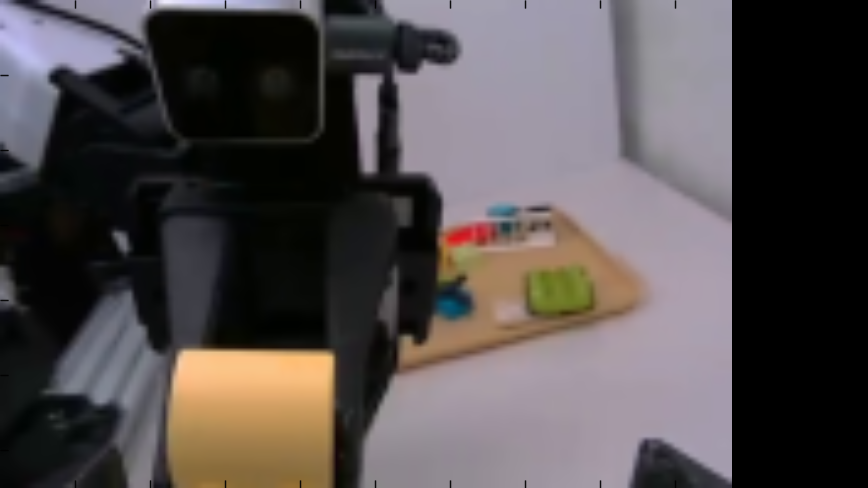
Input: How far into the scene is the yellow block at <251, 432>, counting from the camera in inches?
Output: About 4.5 inches
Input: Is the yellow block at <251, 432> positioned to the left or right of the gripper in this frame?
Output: Left
